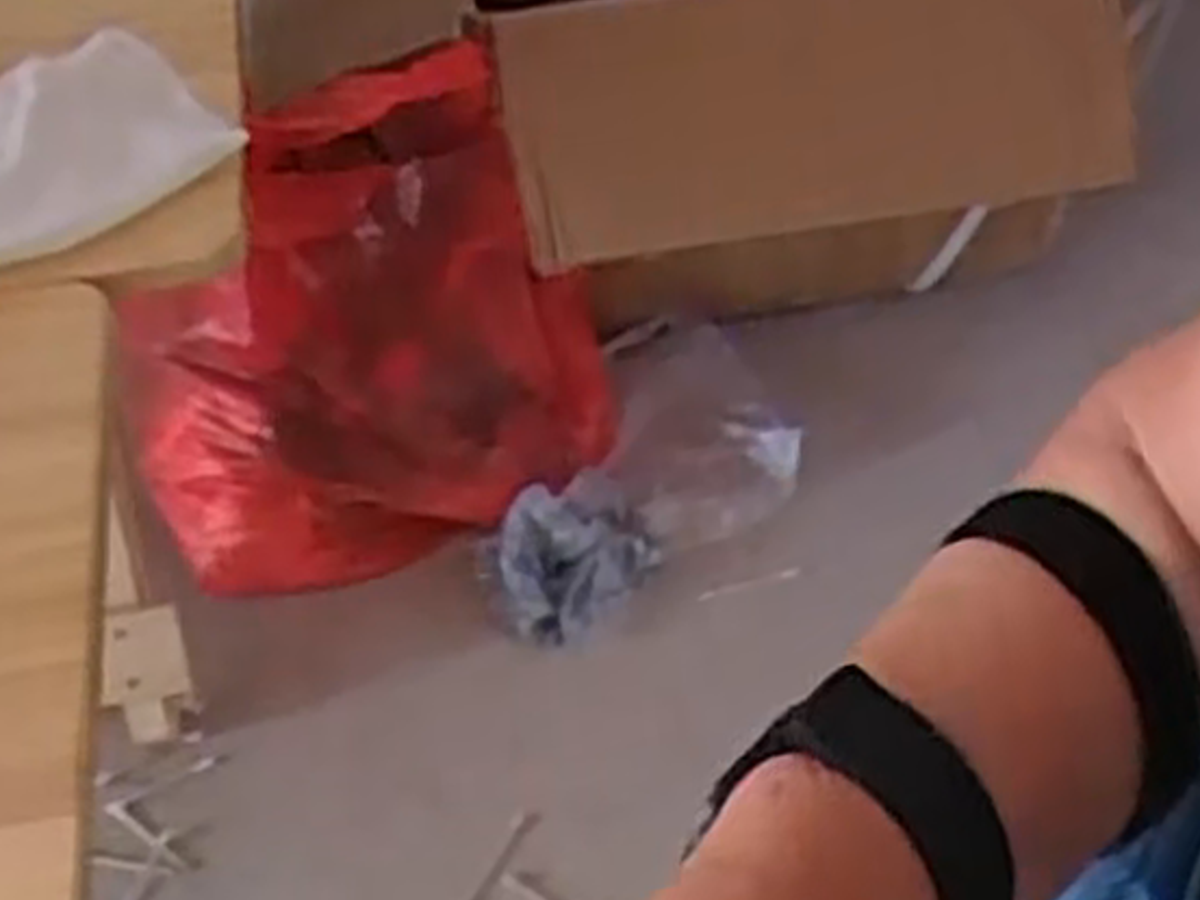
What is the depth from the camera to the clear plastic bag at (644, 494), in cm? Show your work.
Edge pixels: (493, 605), (791, 419)
Physical size across the line of sight ≈ 25.3 cm
Size in pixels = √((791 - 493)² + (605 - 419)²) = 351 px
Focal length ≈ 1710 px
Distance = focal length · physical size / size in pixels = 1710 · 25.3 / 351 = 123.3 cm
